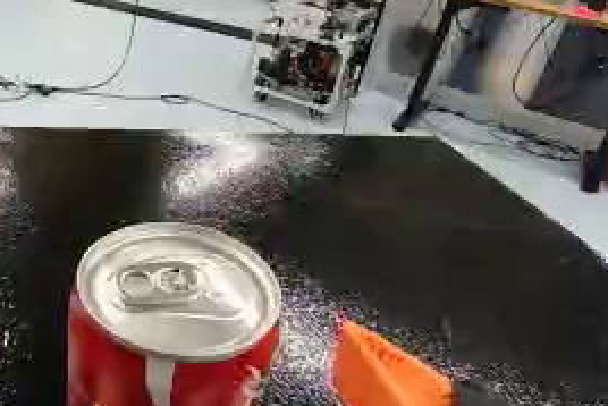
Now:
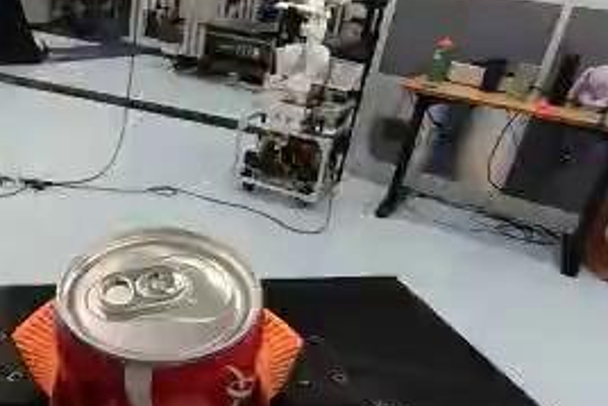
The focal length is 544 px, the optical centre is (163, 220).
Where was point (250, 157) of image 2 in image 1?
[264, 65]
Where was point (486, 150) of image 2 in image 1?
[514, 61]
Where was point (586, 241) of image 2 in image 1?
out of view
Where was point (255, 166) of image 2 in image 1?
[269, 75]
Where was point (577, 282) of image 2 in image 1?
[596, 198]
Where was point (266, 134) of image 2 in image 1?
[282, 41]
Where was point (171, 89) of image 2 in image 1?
out of view
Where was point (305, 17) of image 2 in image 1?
out of view
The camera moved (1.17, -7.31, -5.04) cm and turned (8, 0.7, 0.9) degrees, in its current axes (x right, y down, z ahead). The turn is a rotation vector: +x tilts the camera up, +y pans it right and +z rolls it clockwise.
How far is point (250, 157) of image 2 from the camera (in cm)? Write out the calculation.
Match in image 1: (264, 65)
Lens distortion: small
Without the rotation = (264, 65) rotated by (-8, -0.7, -0.9) degrees = (253, 143)
Parallax in y = 143 - 157 = -14 px
Pixels from centre = 143 - 220 = -77 px
Depth = (focal length × move down - pixels from centre × move ahead) / parallax = (544 × (-7.31) - (-77) × (-5.04)) / (-14) = (-3976.64 - 388.08) / (-14) = -4364.72 / (-14) = 311.8 cm
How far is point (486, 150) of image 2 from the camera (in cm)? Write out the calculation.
Match in image 1: (514, 61)
Lens distortion: small
Without the rotation = (514, 61) rotated by (-8, -0.7, -0.9) degrees = (492, 136)
Parallax in y = 136 - 150 = -14 px
Pixels from centre = 136 - 220 = -84 px
Depth = (focal length × move down - pixels from centre × move ahead) / parallax = (544 × (-7.31) - (-84) × (-5.04)) / (-14) = (-3976.64 - 423.36) / (-14) = -4400 / (-14) = 314.3 cm
